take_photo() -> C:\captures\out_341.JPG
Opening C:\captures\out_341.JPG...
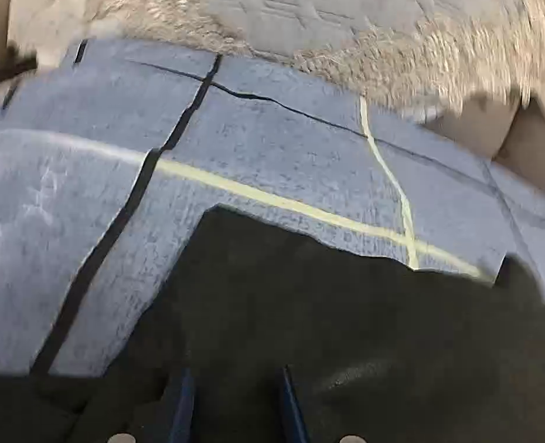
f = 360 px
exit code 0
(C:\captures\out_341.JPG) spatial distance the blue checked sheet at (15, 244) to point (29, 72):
13.9 in.
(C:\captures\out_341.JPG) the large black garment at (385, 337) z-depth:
5.8 in.
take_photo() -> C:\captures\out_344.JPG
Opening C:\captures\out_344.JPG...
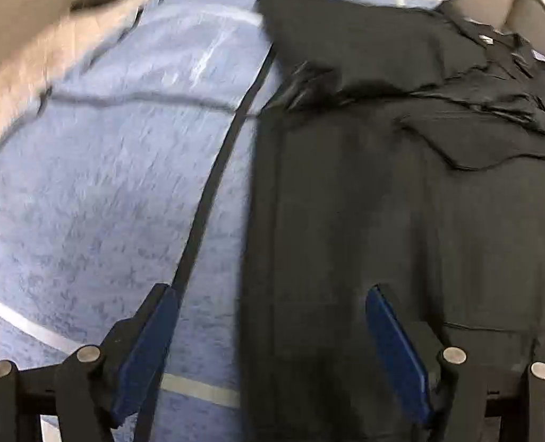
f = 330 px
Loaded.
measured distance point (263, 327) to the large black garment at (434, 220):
4.4 in.
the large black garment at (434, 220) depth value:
6.6 in.
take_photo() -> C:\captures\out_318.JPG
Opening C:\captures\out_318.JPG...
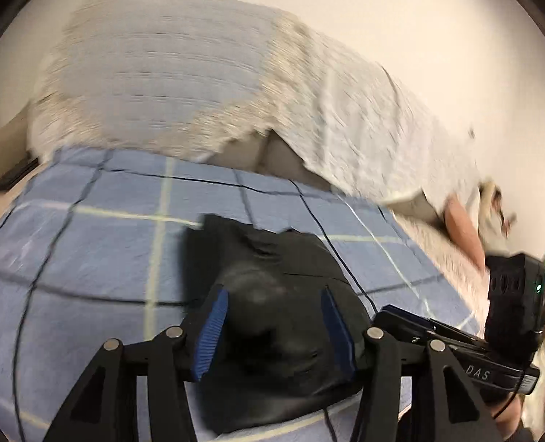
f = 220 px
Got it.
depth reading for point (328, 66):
21.9 in.
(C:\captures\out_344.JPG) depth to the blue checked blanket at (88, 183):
6.5 in.
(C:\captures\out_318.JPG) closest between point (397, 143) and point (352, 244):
Point (352, 244).
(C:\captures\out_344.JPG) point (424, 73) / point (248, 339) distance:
10.4 in.
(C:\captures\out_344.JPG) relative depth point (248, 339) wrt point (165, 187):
-1.9 in.
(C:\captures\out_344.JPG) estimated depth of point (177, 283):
5.5 in.
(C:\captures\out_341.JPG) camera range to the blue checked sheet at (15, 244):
5.2 in.
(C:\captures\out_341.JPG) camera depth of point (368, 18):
14.0 in.
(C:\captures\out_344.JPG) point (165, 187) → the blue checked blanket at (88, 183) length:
1.8 in.
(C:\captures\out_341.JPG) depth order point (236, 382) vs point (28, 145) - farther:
Point (28, 145).
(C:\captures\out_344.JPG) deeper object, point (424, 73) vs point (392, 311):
Point (424, 73).
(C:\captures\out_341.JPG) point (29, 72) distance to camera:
13.9 in.
